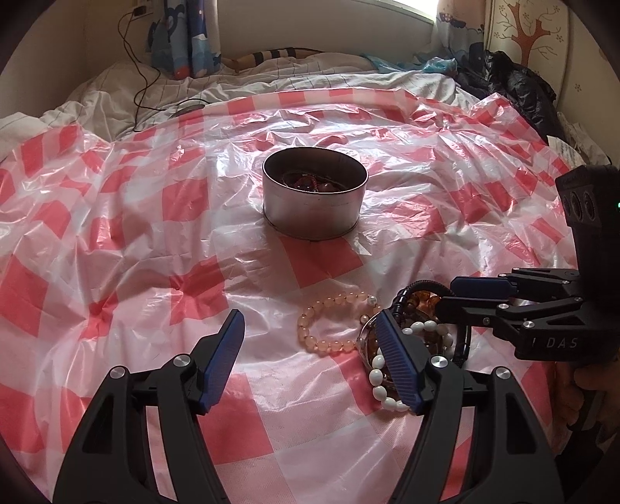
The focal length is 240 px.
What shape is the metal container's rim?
The metal container's rim is round.
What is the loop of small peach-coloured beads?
A beaded bracelet
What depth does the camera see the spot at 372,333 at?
15.4 cm
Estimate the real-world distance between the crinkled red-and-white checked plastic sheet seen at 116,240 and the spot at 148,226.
5.3 cm
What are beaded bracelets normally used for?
Wearing on the wrist
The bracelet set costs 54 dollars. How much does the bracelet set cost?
54 dollars
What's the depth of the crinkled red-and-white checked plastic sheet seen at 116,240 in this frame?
19.9 cm
